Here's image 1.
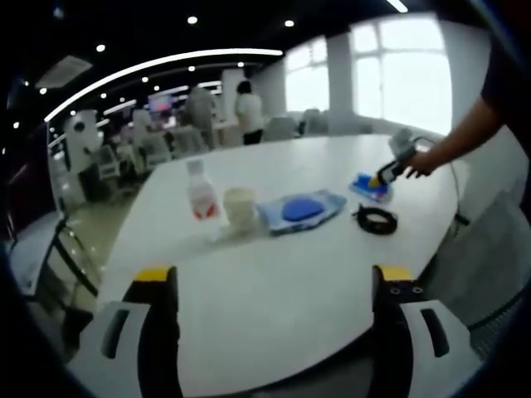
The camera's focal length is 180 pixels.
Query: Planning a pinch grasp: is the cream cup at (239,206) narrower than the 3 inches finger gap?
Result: Yes.
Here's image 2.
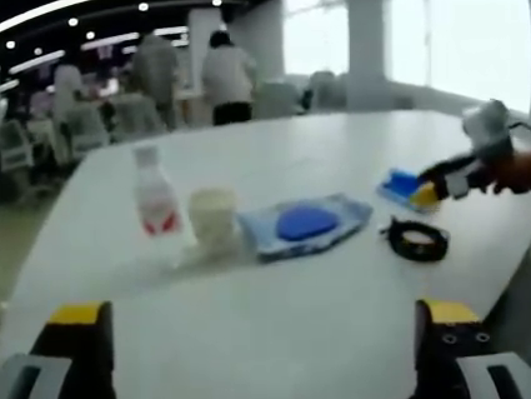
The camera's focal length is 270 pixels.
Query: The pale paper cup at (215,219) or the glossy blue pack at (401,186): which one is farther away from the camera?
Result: The glossy blue pack.
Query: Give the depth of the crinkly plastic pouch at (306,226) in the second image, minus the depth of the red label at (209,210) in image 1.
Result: 3.8 inches.
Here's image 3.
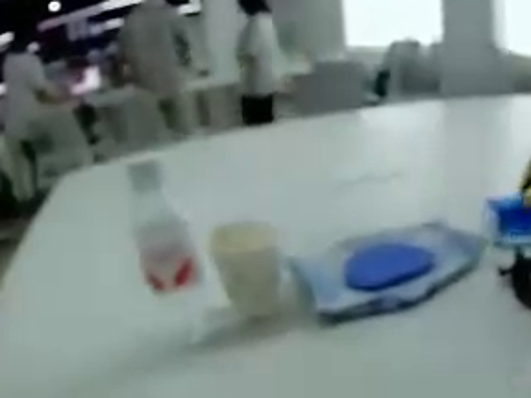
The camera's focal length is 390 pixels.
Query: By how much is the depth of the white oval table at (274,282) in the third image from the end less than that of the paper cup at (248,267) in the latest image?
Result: 3.3 inches.
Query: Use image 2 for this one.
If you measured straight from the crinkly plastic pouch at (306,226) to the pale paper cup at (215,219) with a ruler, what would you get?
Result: 5.9 inches.
